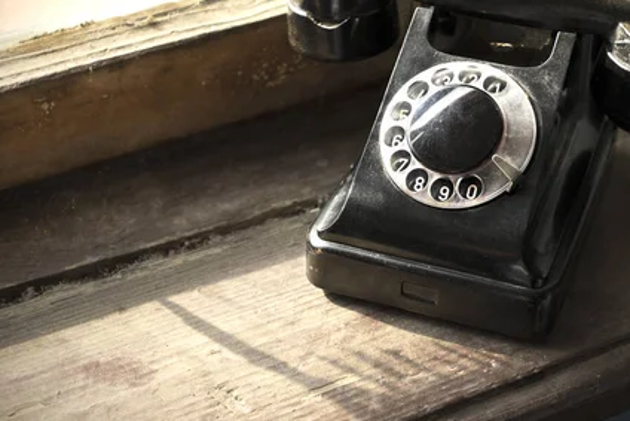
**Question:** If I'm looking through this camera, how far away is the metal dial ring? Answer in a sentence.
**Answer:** Its depth is about 32.2 inches.

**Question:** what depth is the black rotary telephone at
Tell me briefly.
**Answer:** Roughly 32.3 inches.

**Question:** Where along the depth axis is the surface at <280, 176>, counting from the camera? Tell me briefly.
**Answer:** Roughly 38.1 inches from the viewpoint.

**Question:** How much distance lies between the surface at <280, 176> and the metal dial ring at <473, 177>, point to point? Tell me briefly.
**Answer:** Best guess: 7.3 inches.

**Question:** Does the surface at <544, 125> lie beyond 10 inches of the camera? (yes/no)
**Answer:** Yes

